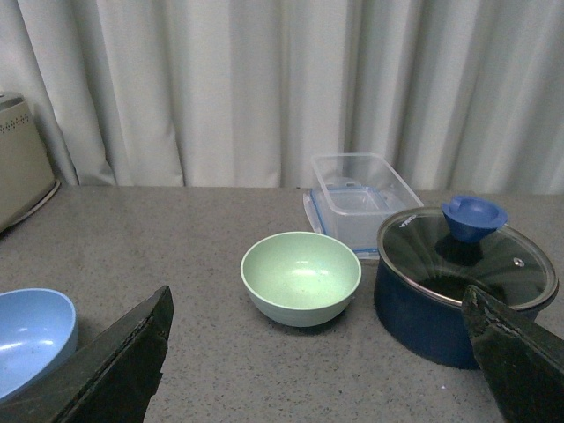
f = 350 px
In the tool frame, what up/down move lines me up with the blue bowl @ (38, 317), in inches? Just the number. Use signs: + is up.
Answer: -8.5
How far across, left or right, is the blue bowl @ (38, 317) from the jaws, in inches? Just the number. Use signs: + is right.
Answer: -10.8
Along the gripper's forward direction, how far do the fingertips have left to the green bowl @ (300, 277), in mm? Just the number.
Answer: 279
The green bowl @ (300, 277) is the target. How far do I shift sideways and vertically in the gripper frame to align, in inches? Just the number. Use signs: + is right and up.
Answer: (0.6, -9.0)
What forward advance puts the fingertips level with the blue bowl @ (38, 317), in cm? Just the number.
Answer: 19.6
